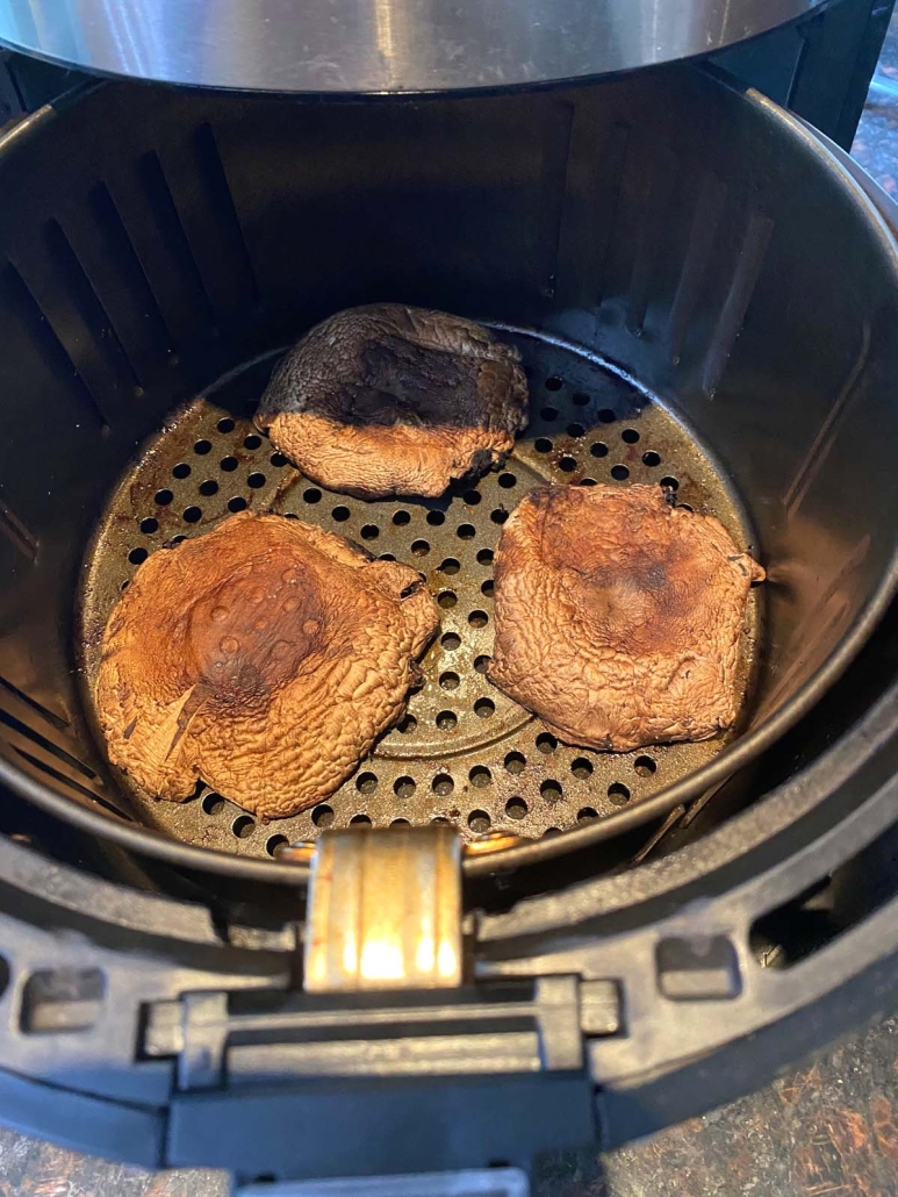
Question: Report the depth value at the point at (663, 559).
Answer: Estimated at 12.6 in.

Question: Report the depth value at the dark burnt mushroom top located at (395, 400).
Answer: Estimated at 14.0 in.

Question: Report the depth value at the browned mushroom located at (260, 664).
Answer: Estimated at 12.1 in.

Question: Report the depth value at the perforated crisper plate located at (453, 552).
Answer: Estimated at 13.5 in.

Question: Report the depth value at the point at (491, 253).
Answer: Estimated at 14.2 in.

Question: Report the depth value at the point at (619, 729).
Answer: Estimated at 12.1 in.

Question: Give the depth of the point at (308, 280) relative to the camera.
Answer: Roughly 14.4 in from the viewpoint.

